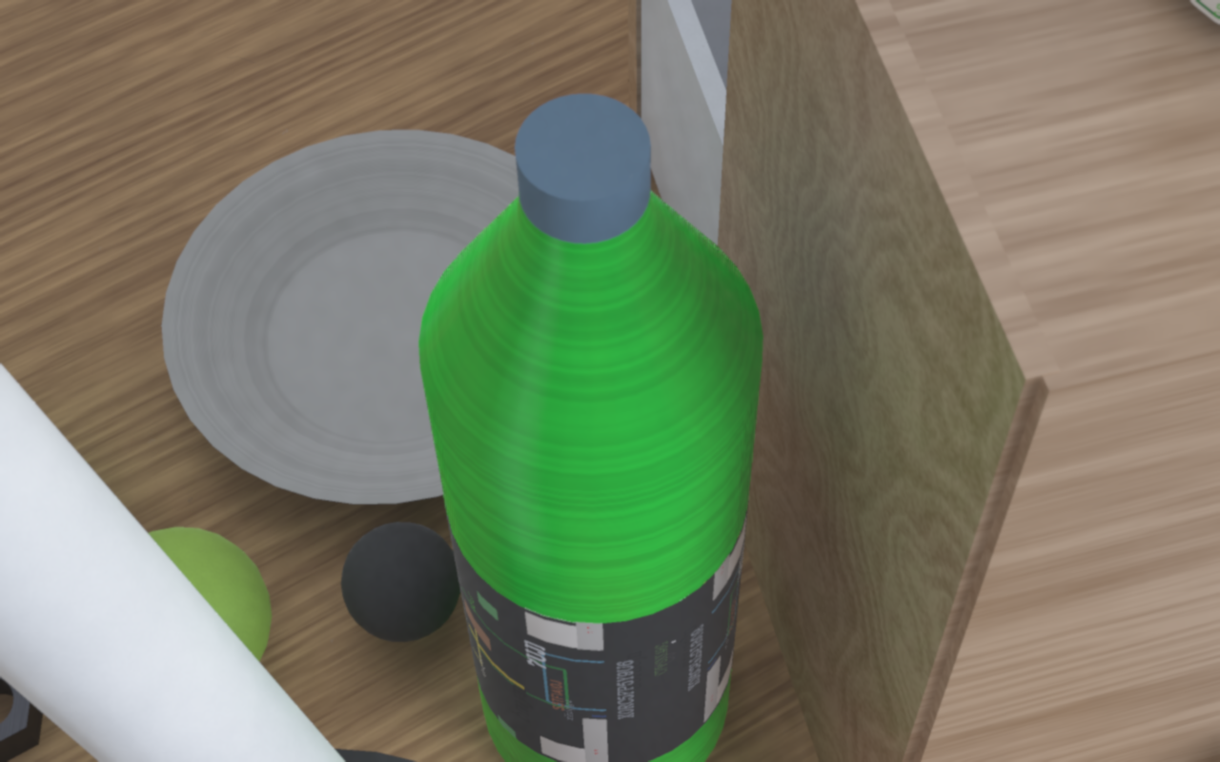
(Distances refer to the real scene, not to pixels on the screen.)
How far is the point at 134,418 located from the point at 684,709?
0.876 feet

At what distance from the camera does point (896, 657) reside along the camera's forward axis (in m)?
0.530

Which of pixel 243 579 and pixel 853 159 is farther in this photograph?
pixel 243 579

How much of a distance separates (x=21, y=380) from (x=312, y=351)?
0.115m

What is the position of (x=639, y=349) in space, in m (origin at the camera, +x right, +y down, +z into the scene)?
(0.007, -0.007, 0.453)

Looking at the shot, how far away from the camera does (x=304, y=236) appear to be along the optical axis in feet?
2.585

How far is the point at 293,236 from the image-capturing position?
2.581ft

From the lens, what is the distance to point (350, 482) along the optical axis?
71.6 centimetres

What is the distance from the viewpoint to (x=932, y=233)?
41.1cm

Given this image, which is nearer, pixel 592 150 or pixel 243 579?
pixel 592 150

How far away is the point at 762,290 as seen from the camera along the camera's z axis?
1.929 feet

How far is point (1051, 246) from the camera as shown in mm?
391

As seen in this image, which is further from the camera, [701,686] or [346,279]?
[346,279]

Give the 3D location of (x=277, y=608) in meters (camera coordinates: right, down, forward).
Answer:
(-0.122, 0.083, 0.710)

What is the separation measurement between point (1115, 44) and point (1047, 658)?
6.57 inches

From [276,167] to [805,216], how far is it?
33.4 cm

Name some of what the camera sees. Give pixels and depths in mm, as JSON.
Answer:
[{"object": "ball", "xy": [400, 582], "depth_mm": 670}]

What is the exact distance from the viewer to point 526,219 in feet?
1.434
